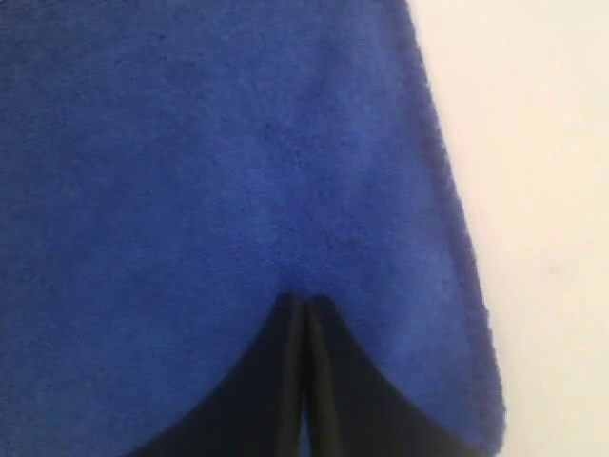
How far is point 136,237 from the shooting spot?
11.5 centimetres

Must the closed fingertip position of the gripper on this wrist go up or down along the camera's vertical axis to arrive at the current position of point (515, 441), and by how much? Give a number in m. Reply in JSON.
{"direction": "down", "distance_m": 0.031}

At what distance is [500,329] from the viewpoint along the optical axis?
124mm

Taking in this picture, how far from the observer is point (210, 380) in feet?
0.393

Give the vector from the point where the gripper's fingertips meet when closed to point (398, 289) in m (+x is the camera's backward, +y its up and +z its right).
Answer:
(0.000, 0.011, 0.025)

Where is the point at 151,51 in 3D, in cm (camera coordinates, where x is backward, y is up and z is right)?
(-11.0, 3.6, -3.5)

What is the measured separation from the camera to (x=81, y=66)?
110 millimetres

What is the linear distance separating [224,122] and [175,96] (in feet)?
0.042

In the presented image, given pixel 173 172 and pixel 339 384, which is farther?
pixel 173 172

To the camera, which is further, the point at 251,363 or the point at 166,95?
the point at 166,95

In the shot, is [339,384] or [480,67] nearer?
[339,384]

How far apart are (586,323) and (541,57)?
2.72 inches

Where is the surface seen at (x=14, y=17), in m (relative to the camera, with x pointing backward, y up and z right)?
(-0.108, 0.044, -0.066)

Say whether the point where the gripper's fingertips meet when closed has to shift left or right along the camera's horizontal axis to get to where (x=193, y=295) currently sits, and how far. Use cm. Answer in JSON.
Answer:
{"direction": "left", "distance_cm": 2.7}

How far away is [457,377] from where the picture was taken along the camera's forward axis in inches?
4.90

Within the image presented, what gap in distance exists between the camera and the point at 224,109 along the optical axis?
11.2 cm

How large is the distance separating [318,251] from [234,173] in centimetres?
2.8

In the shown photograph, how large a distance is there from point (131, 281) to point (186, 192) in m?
0.026

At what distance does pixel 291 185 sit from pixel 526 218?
60 mm

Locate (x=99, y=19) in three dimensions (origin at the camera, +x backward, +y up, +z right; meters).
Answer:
(-0.109, 0.043, -0.047)

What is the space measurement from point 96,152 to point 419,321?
90 mm

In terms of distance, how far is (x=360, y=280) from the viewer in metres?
0.119

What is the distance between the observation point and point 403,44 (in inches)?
4.43

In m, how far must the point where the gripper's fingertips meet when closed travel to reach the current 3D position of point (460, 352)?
0.042

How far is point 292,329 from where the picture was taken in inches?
3.78
